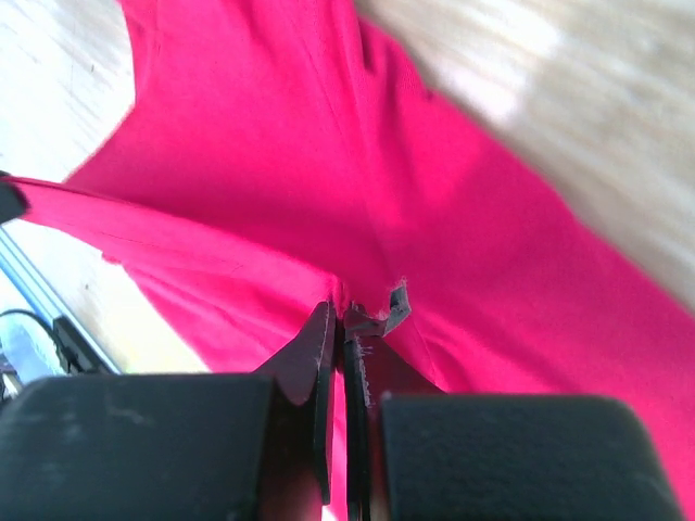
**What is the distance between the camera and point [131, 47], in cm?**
22.6 centimeters

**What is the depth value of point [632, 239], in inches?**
5.1 inches

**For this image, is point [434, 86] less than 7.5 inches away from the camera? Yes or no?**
Yes

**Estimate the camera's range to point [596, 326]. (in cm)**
13.4 centimeters

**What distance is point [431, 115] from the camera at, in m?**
0.146 meters

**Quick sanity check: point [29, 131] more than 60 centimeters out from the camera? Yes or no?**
No

